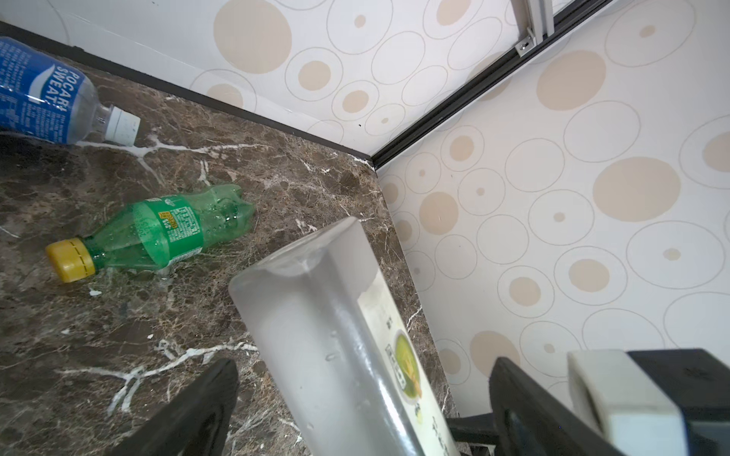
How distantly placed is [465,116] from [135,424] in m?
0.720

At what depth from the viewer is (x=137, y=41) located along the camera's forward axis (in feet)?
1.048

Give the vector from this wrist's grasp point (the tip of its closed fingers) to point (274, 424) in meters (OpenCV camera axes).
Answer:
(-0.097, 0.155, 0.192)

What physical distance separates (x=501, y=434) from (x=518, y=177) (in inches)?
22.48

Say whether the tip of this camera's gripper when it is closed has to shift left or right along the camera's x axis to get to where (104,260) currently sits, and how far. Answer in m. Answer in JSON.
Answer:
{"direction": "left", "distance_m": 0.208}

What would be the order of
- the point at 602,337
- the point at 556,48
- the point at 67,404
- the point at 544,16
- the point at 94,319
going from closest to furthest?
1. the point at 67,404
2. the point at 94,319
3. the point at 544,16
4. the point at 602,337
5. the point at 556,48

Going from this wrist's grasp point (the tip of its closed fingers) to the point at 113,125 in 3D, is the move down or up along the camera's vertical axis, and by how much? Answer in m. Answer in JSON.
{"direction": "up", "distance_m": 0.141}

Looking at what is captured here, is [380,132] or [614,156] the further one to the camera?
[380,132]

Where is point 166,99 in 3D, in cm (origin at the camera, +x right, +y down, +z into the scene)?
(-25.6, -15.8, 33.4)

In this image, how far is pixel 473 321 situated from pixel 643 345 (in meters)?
0.279

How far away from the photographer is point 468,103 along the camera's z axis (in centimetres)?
60.6

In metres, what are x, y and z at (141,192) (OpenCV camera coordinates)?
(-0.238, -0.036, 0.275)

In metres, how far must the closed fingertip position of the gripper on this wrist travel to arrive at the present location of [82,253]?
0.236

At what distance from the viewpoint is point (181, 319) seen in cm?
25.9

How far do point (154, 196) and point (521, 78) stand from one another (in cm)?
68.1

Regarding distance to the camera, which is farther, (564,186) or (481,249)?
(481,249)

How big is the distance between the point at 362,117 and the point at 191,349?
0.515 meters

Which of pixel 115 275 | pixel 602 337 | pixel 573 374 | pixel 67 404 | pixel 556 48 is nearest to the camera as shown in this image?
pixel 573 374

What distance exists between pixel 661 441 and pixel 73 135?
40.4 cm

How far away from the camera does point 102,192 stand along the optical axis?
251mm

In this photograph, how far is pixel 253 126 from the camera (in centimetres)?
43.0

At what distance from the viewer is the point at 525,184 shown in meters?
0.542

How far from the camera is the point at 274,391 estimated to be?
0.299 meters

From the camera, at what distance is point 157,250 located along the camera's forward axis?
0.741 ft

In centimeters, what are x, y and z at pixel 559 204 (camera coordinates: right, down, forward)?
(39.2, -4.4, 50.7)

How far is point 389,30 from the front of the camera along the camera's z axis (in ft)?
1.367

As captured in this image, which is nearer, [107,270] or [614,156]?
[107,270]
